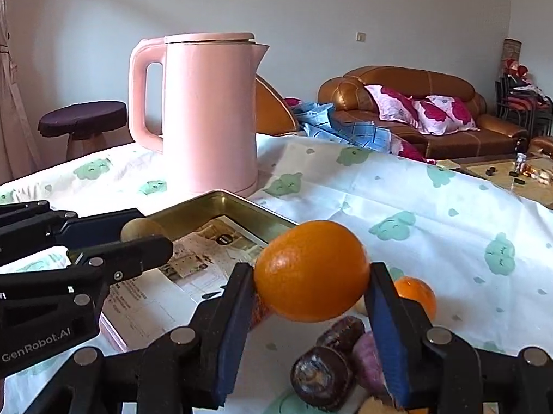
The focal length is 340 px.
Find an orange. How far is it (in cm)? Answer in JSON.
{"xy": [314, 271], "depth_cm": 10.1}
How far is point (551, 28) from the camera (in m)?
3.101
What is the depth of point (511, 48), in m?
3.668
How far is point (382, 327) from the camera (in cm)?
9.0
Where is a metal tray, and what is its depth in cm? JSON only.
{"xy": [187, 217], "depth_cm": 35.6}
